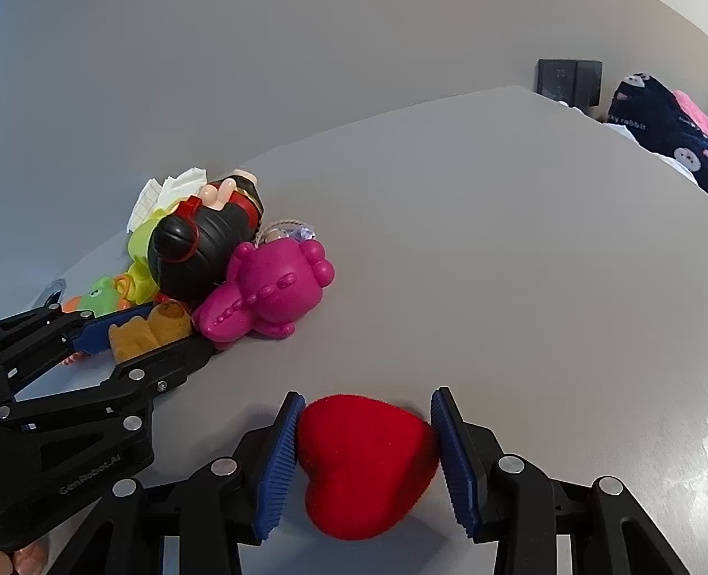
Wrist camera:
Is the distance from the camera to the red heart seen at [368, 465] smaller than the distance from the camera to the tabletop seen at [538, 273]? Return a boolean.
True
What's the distance from my viewpoint to the spot at [635, 300]? Give it in metres. Tell me briefly.
The spot at [635, 300] sits 0.140 m from the camera.
Depth ordering question: the spot at [573, 123] in front of the spot at [536, 499] relative to the camera? Return a boolean.
False
Estimate the distance between the camera and the spot at [370, 62]. Give it in metres. Use a full sentence.
By my estimate, the spot at [370, 62] is 0.281 m from the camera.
